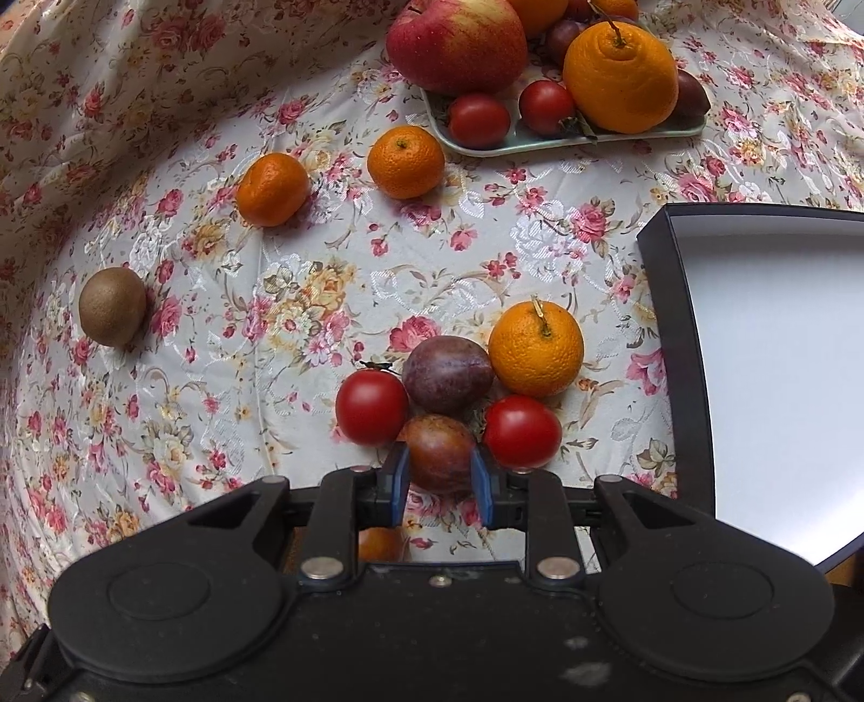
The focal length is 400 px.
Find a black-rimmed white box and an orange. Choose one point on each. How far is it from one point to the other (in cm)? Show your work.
Black-rimmed white box: pixel (757, 291), depth ≈ 18.3 cm
Orange: pixel (535, 342), depth ≈ 16.3 cm
Gap across the image ≈ 15.1 cm
Depth gap = 18.3 - 16.3 = 2.0 cm
Straight-line distance = √(gap across the image² + depth gap²) = √(15.1² + 2.0²) = 15.2 cm
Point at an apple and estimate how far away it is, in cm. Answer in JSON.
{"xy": [451, 47], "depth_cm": 15.7}
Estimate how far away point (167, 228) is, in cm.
22.4
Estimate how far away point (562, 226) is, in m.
0.20
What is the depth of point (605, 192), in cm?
20.1
